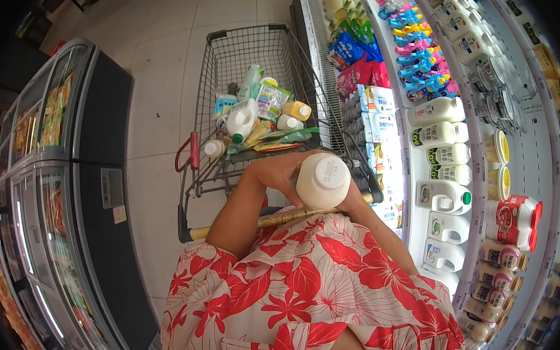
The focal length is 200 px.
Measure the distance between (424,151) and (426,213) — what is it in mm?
252

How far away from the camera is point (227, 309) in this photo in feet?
0.60

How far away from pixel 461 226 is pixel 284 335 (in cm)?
71.5

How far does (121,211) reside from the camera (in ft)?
3.78

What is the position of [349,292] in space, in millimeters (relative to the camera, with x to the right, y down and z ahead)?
(86, 142, 203)

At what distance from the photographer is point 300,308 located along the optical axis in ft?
0.59

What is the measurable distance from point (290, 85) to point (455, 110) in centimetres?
78.4

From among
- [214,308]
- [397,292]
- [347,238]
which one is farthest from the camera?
[347,238]

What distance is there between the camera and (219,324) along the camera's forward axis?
0.16 meters

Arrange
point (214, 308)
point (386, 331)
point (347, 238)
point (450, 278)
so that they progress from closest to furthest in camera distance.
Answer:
point (386, 331), point (214, 308), point (347, 238), point (450, 278)

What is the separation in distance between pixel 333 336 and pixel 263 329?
0.236 feet

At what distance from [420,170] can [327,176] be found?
65.0cm

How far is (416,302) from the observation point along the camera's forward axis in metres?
0.18

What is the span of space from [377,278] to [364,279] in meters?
0.02

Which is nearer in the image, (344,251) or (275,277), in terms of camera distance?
(275,277)

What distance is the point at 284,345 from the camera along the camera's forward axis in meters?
0.13

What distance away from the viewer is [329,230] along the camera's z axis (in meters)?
0.35

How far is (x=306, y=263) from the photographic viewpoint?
0.24 m

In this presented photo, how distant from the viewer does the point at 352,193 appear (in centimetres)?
39.0

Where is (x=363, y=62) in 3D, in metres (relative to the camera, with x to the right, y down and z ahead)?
(0.397, -0.547, 0.795)

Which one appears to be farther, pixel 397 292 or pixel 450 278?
pixel 450 278

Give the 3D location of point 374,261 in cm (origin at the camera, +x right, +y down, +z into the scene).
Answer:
(15.0, 13.3, 26.8)
